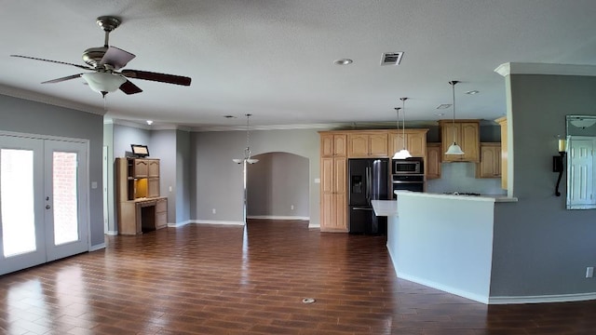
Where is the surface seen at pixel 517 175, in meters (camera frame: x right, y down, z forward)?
(2.31, 0.08, 3.45)

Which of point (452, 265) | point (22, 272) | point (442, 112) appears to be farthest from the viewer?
point (442, 112)

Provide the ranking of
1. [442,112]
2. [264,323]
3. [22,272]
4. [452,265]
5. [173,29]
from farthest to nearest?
[442,112] → [22,272] → [452,265] → [264,323] → [173,29]

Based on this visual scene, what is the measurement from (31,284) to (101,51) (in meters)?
3.54

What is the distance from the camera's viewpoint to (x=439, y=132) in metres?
7.64

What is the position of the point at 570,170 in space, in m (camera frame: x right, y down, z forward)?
(2.86, 0.03, 3.44)

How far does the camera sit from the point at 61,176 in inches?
207

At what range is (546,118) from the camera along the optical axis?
345 centimetres

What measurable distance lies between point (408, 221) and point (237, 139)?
5466mm

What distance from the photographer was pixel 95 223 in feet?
19.3

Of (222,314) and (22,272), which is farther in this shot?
(22,272)

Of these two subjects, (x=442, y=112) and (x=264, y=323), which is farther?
(x=442, y=112)

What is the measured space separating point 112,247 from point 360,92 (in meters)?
5.17

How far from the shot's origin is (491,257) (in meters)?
3.42

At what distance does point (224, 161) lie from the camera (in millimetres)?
8641

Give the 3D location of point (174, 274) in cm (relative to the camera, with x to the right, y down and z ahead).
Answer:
(-169, 146, 450)

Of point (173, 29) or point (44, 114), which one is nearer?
point (173, 29)

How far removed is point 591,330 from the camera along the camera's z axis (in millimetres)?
2859

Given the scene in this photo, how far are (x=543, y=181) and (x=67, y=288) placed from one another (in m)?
5.52

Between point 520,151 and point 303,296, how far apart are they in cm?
280

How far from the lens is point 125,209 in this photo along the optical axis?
284 inches

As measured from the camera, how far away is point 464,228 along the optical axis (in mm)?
3580

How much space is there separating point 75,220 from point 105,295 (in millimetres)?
2418
